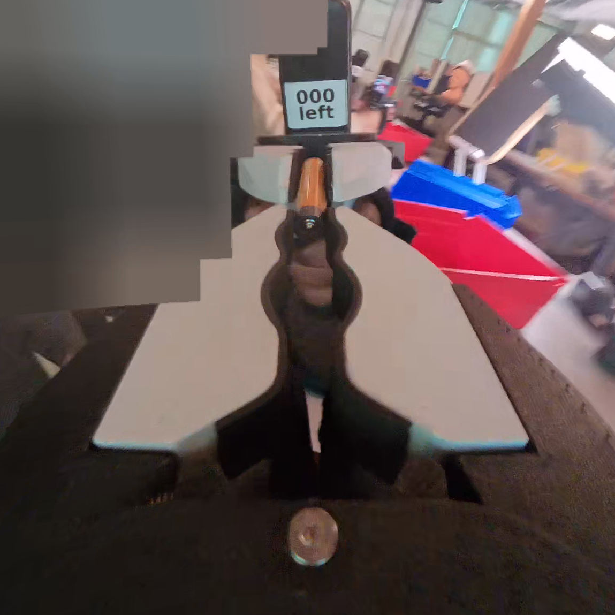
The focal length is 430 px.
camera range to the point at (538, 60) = 1238mm
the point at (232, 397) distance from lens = 73mm
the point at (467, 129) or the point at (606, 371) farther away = The point at (467, 129)
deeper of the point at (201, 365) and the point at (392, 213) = The point at (392, 213)
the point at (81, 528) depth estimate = 59mm
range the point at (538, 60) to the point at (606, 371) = 1080mm
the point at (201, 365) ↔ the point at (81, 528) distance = 28mm
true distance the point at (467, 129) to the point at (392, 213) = 1342mm
